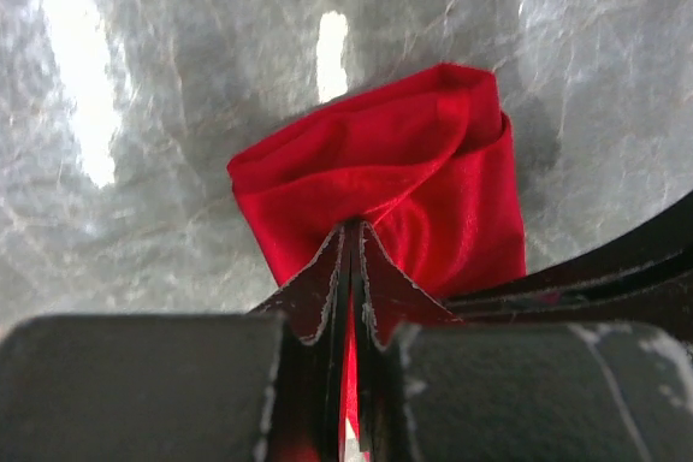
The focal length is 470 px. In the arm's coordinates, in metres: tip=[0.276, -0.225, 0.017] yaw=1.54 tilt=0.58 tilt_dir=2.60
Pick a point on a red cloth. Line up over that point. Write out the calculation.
Red cloth: at (410, 155)
Spot straight below the gripper: (344, 222)
Error right in the picture ~ 0.019 m
Error up in the picture ~ 0.025 m
Picture right, in the arm's axes = (cos(yaw), sin(yaw)) = (cos(1.54), sin(1.54)) = (0.031, 1.000)
Picture up, in the arm's axes = (-sin(yaw), cos(yaw)) = (-1.000, 0.031)
Move = error right * picture right + error up * picture up = 0.019 * (0.031, 1.000) + 0.025 * (-1.000, 0.031) = (-0.024, 0.020) m
Target = tip + move = (0.276, -0.225) + (-0.024, 0.020) = (0.252, -0.205) m
Length of the move = sqrt((-0.024)**2 + 0.020**2) = 0.031 m
Already lined up (within 0.02 m)? 0.031 >= 0.02, so no
